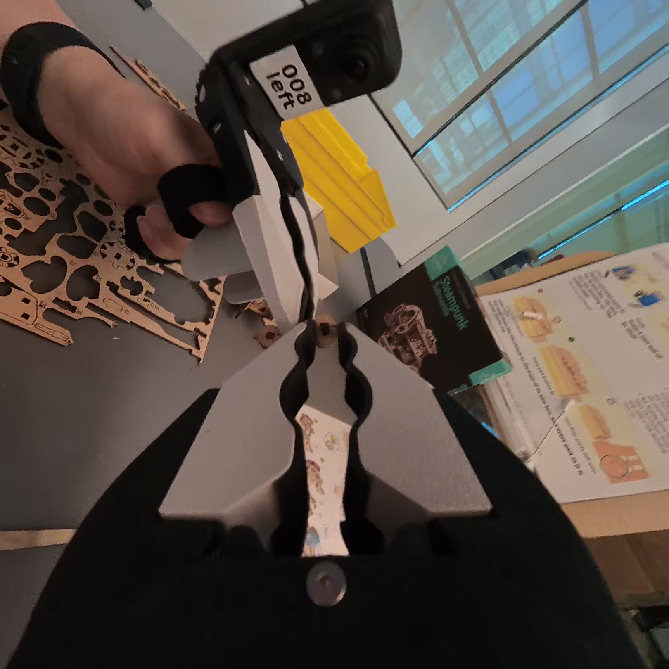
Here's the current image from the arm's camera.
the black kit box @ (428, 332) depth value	43 cm
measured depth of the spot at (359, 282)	63 cm
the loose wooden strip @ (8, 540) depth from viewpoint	14 cm
